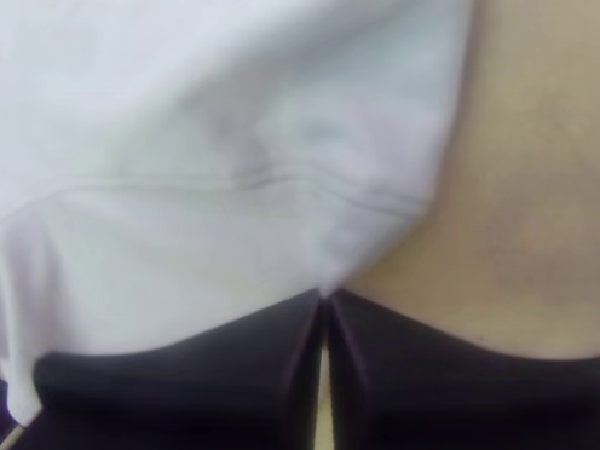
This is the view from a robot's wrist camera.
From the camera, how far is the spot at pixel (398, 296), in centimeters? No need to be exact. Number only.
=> 12
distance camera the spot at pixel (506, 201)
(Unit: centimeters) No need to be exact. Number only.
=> 10
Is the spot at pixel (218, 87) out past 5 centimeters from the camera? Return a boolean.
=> true
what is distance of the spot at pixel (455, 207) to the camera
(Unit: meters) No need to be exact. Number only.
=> 0.10
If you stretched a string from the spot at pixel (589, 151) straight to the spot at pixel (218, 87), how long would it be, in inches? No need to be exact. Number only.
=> 4
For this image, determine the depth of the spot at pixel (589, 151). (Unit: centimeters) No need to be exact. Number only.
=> 9
